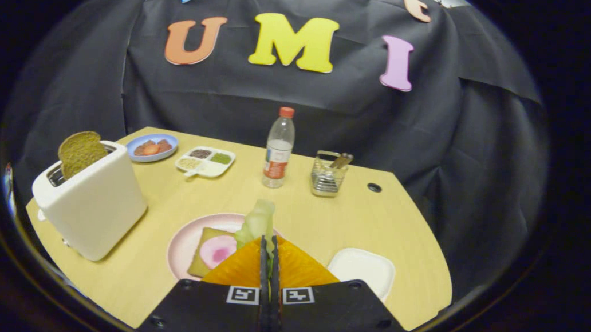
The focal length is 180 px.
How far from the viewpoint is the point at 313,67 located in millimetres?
671

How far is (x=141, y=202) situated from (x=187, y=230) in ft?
0.40

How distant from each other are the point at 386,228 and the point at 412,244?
0.10m

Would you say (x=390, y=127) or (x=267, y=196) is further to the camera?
(x=390, y=127)

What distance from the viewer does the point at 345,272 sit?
0.28 m

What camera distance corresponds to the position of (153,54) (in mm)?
534

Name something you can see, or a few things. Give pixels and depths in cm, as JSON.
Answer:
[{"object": "bread", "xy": [198, 267], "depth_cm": 20.4}, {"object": "pink plate", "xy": [186, 246], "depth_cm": 24.9}]

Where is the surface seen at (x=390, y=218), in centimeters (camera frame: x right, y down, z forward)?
(27.0, 17.1, 45.2)

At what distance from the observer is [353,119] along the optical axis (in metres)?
0.78

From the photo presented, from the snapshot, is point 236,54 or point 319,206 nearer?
point 319,206

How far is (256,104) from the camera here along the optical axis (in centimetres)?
74.3

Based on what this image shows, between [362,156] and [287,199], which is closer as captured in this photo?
[287,199]

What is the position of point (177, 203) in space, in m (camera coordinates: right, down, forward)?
(-0.265, 0.102, 0.352)

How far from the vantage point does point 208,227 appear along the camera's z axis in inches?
11.95

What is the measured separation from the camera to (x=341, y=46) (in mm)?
611

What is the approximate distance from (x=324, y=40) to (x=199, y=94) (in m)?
0.62

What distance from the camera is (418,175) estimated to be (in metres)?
0.84

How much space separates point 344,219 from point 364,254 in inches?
5.06
